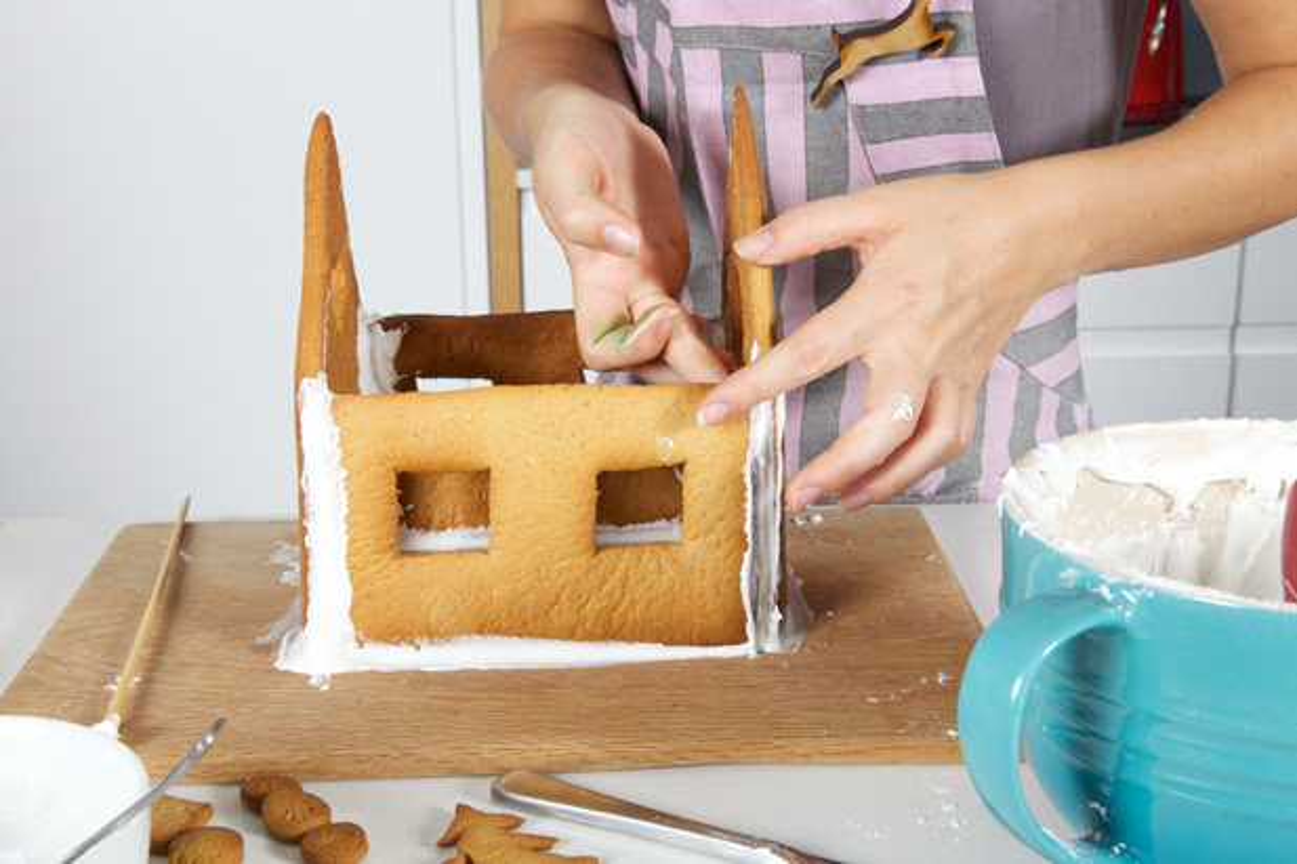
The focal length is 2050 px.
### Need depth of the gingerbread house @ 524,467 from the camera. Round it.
76 cm

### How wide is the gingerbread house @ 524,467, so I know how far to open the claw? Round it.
18 cm

